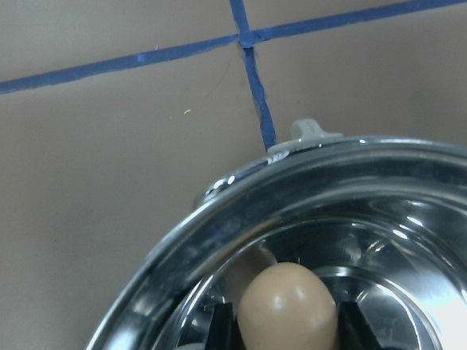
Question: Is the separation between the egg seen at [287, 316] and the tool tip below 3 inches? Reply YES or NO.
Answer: YES

